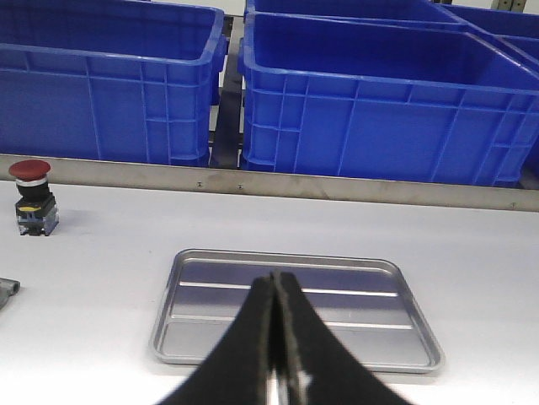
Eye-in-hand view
Is the gripper more to the left than the shallow grey metal tray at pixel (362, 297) is? (Y/N) Y
how far till the fingertips are even with the shallow grey metal tray
Use cm. 25.0 cm
